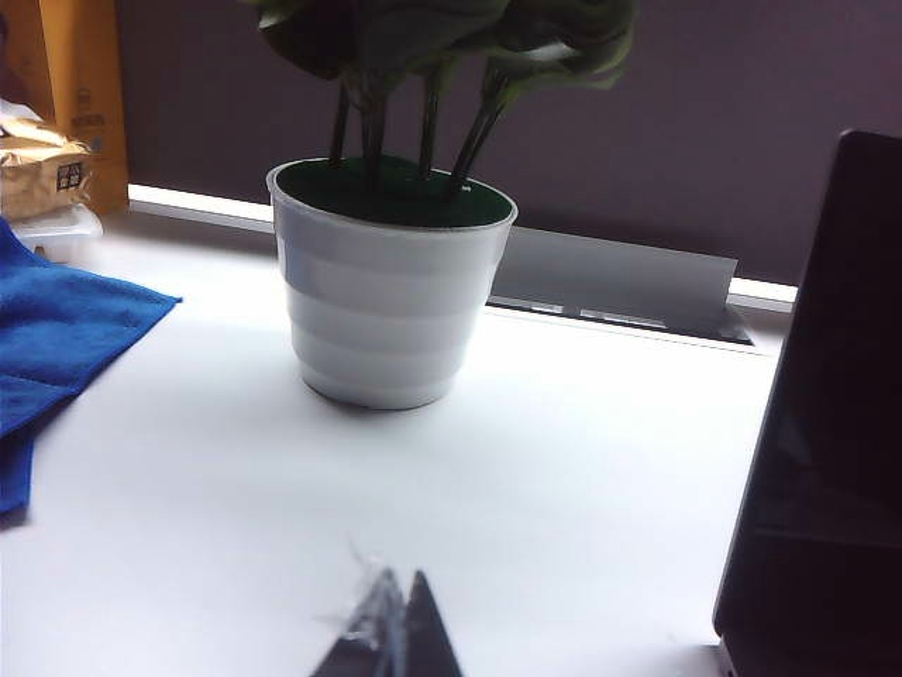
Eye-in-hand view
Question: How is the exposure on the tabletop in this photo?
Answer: The tabletop is very bright and looks overexposed.

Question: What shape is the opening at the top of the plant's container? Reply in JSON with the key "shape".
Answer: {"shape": "round"}

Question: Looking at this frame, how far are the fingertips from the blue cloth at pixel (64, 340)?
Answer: 42.2 centimeters

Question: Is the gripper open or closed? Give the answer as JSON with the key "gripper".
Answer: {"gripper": "closed"}

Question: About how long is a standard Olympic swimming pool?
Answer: 50 metres

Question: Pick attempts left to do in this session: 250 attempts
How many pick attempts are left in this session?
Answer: There are 250 pick attempts left.

